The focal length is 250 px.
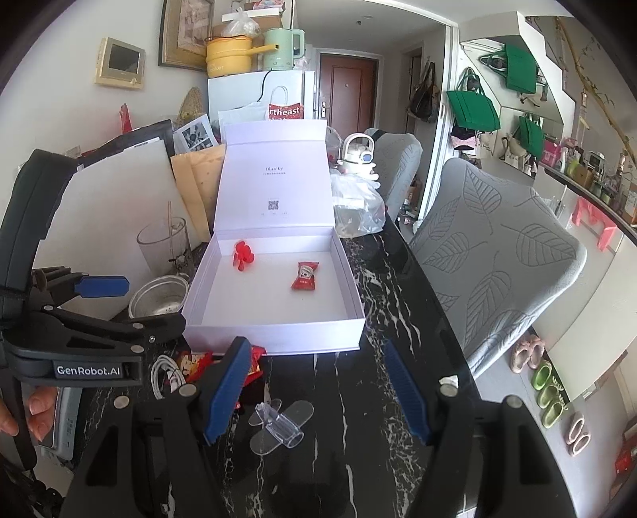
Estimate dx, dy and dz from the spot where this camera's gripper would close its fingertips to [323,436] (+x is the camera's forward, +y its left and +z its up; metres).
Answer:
(0.087, -0.006, -0.132)

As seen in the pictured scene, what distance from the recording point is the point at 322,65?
9.059 feet

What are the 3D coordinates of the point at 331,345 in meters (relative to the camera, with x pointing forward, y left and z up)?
(0.296, -0.018, -0.087)

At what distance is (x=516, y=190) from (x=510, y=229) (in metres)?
0.11

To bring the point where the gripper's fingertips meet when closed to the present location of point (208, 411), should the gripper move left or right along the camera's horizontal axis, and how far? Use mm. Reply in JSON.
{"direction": "left", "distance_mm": 37}

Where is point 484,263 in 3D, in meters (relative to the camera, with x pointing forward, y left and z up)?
(0.416, -0.342, 0.026)

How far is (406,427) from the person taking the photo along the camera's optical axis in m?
0.22

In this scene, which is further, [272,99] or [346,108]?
[346,108]

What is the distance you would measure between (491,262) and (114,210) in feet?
2.27

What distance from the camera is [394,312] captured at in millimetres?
359

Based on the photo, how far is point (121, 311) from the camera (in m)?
0.32

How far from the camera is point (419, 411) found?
0.228 ft

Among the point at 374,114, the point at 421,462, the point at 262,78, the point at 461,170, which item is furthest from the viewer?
the point at 374,114

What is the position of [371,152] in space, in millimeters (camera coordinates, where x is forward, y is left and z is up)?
(612, -153, 346)

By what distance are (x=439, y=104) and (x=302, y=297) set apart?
2.05 meters

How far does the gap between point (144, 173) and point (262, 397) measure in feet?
1.35

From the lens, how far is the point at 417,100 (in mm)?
1713

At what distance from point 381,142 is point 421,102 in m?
1.52

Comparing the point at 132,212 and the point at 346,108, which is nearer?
the point at 132,212

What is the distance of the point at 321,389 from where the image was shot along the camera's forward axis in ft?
0.86

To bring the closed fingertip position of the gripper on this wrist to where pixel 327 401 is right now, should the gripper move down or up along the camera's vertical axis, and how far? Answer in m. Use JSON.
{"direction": "down", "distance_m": 0.104}

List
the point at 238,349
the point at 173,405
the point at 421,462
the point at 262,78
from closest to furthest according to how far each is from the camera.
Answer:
the point at 173,405
the point at 238,349
the point at 421,462
the point at 262,78

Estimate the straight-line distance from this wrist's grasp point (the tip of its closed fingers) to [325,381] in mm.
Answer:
166

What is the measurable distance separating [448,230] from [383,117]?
11.583 feet

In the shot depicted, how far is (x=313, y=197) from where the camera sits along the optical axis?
446 millimetres

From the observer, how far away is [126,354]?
0.274 ft
